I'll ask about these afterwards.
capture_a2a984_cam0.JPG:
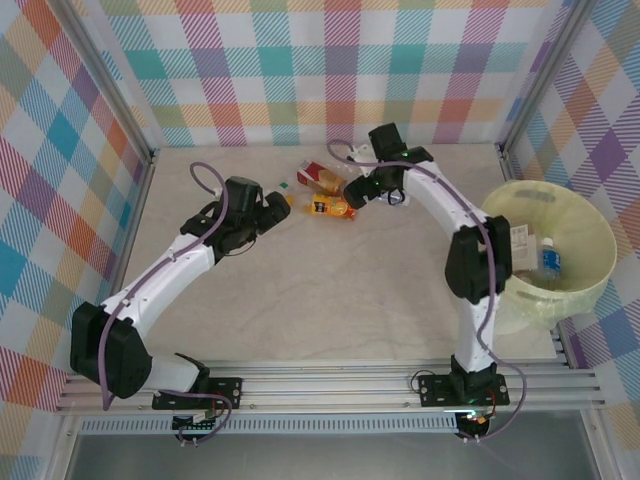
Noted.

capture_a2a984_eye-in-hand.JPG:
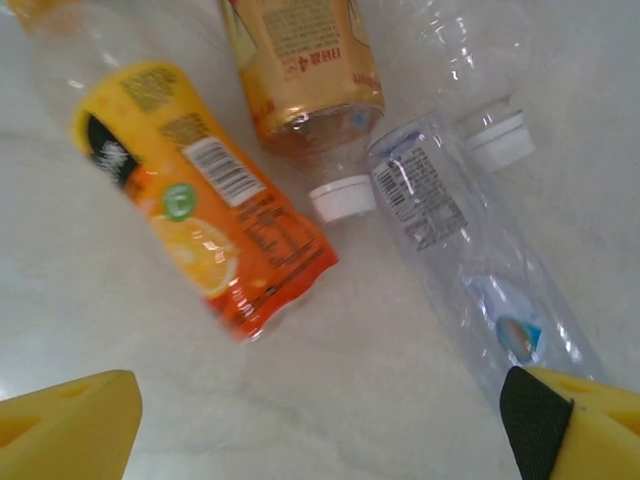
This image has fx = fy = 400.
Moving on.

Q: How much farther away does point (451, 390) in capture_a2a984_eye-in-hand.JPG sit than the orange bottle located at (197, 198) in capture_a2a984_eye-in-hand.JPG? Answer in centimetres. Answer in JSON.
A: {"value_cm": 6.0}
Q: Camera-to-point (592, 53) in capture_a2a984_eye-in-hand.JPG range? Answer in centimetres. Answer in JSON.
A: {"value_cm": 24.7}
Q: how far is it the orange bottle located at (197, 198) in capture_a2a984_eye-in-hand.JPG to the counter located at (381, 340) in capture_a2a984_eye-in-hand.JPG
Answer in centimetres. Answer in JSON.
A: {"value_cm": 12.7}
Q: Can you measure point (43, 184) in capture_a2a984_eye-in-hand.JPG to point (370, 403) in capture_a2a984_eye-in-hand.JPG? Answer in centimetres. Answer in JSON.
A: {"value_cm": 21.9}
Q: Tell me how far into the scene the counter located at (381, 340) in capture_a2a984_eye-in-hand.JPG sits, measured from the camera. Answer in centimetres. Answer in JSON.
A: {"value_cm": 22.4}
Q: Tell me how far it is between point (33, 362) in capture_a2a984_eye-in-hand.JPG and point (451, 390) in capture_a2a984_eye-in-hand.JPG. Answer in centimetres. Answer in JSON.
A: {"value_cm": 22.9}
